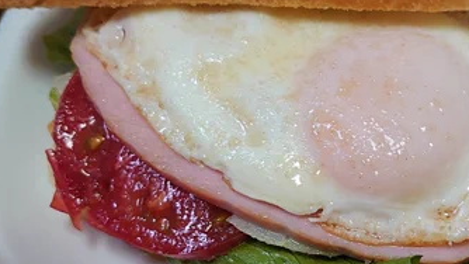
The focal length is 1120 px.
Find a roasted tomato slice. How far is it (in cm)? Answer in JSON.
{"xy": [127, 188], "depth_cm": 26.1}
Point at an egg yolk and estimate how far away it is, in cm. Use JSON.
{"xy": [389, 111], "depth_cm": 24.5}
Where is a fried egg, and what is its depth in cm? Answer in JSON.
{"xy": [340, 114], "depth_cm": 24.6}
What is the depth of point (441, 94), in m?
0.247
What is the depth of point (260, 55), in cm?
25.6
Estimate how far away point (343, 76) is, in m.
0.249
